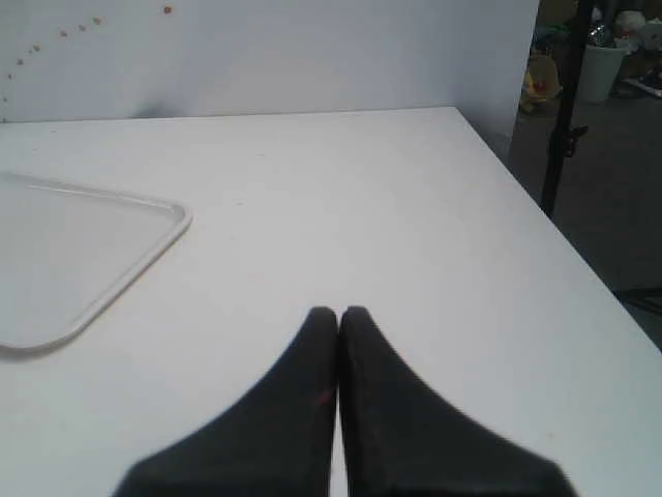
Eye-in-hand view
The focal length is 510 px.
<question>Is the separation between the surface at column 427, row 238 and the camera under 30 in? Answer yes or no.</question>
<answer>yes</answer>
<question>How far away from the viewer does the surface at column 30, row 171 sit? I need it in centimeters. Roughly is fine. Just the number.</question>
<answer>56</answer>
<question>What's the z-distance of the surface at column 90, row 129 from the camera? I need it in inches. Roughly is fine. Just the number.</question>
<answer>26</answer>
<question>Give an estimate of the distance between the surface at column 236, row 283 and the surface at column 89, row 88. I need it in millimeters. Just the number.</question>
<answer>407</answer>
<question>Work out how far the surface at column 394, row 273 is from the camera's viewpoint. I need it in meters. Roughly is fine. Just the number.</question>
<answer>0.41</answer>
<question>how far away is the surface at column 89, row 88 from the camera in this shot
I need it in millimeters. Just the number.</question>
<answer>653</answer>
